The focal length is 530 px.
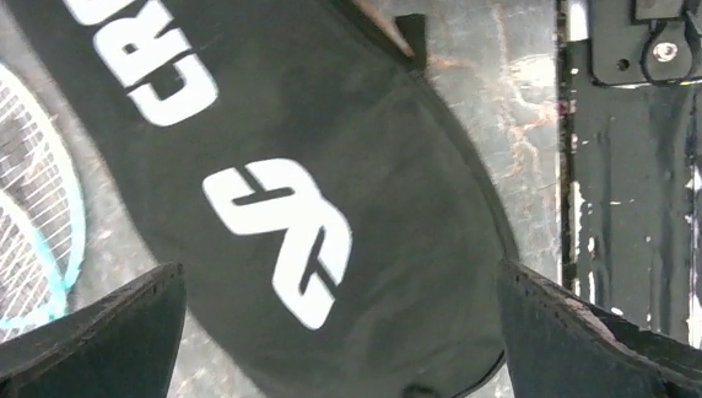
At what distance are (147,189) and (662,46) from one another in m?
0.312

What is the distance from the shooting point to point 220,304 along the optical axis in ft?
1.141

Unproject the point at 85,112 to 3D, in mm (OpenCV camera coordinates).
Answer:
(-183, -59, 362)

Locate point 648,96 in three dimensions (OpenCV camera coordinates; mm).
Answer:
(159, -55, 285)

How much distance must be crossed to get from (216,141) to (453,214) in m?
0.147

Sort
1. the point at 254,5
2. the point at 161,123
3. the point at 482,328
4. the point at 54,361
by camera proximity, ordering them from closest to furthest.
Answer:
1. the point at 54,361
2. the point at 482,328
3. the point at 254,5
4. the point at 161,123

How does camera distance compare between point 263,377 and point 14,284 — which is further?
point 14,284

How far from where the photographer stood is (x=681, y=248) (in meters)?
0.288

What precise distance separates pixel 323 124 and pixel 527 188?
0.124 metres

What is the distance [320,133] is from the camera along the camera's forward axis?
29.4 centimetres

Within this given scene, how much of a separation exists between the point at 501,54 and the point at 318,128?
0.114m

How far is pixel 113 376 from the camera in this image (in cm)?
10.0

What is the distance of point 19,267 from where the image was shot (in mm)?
435

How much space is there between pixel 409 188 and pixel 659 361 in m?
0.206

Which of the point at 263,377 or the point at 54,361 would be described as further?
the point at 263,377

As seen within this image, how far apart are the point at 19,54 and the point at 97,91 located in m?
0.125

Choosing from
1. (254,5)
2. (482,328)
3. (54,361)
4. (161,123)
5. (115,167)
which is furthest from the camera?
(115,167)

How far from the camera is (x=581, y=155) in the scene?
299 millimetres

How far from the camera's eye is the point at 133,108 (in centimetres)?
33.7

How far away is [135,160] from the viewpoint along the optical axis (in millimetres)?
346

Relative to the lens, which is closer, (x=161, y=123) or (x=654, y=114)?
(x=654, y=114)

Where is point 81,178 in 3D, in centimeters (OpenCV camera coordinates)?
(-21.1, -1.6, 41.1)

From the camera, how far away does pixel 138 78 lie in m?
0.331
